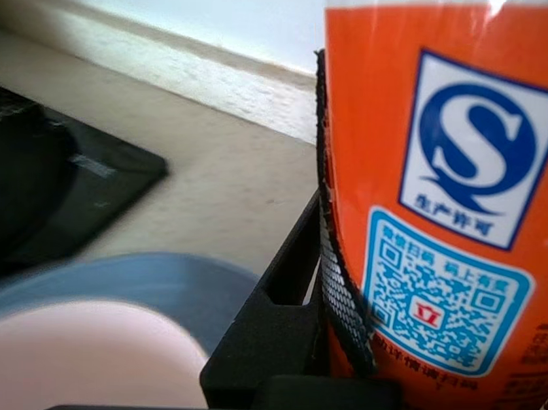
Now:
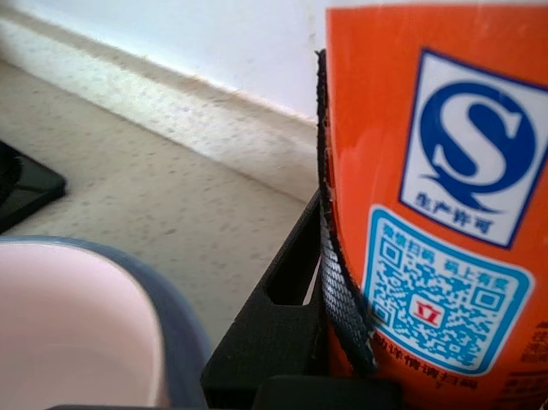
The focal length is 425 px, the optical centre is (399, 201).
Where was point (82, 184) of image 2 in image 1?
[183, 164]
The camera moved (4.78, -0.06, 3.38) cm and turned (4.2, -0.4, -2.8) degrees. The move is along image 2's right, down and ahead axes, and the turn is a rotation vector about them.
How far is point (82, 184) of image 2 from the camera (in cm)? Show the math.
Same point in image 1: (183, 164)
Lens distortion: small
Corrected for the turn = (183, 164) rotated by (-4.2, 0.4, 2.8) degrees = (189, 185)
Disparity in x = 189 - 82 = 107 px
Pixels from centre = 189 - 399 = -210 px
Depth = (focal length · move right - pixels from centre · move ahead) / disparity = (425 · 4.78 - (-210) · 3.38) / 107 = (2031.5 - (-709.8)) / 107 = 2741.3 / 107 = 25.6 cm
